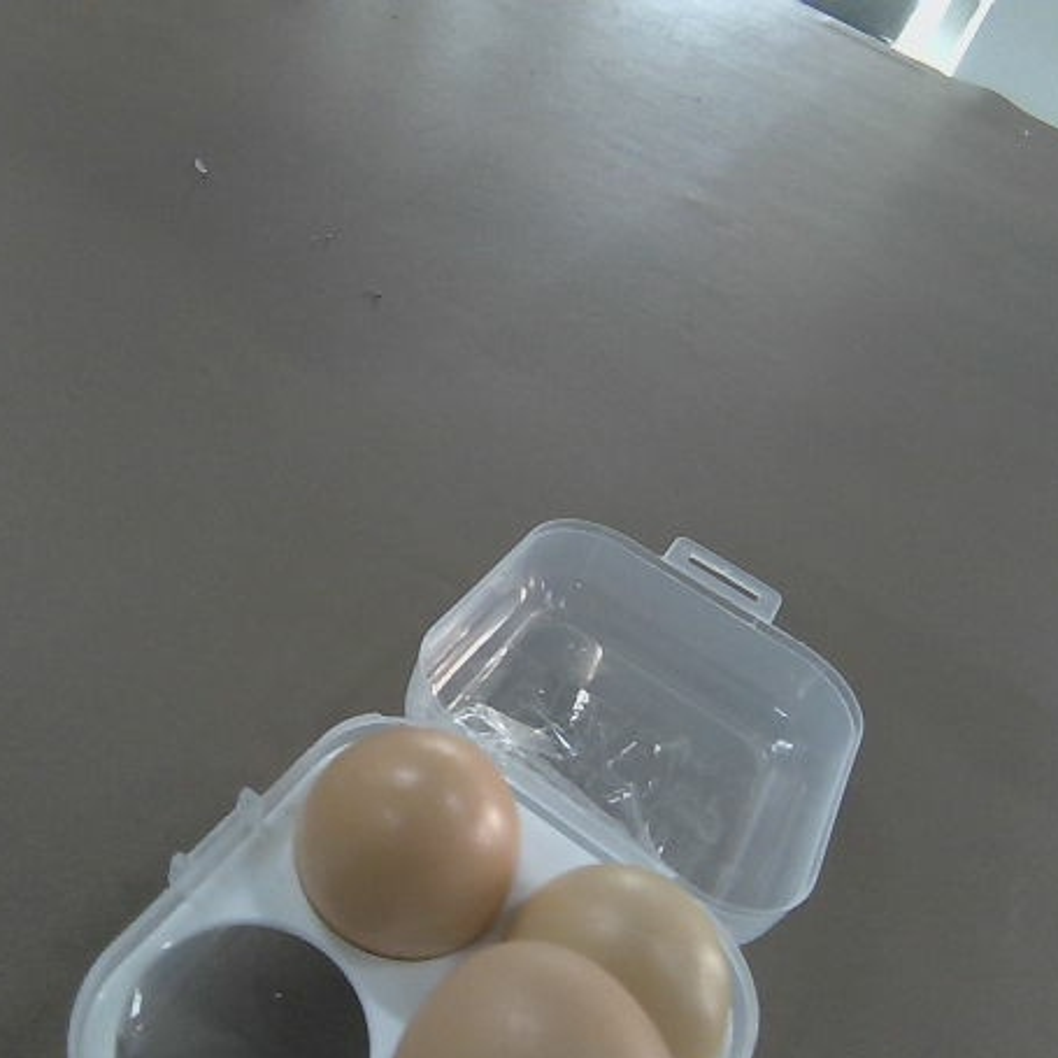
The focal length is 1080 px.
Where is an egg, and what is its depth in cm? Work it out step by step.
Pixel: (405, 835)
Endpoints: (380, 954), (436, 731)
Apparent span = sqrt((436 - 380)^2 + (954 - 731)^2) = 230 px
Actual span: about 4.0 cm
Depth = focal length * actual span / apparent span = 1080 * 4.0 / 230 = 18.8 cm
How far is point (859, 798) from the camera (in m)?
0.302
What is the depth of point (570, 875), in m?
0.198
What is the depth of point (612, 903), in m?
0.187
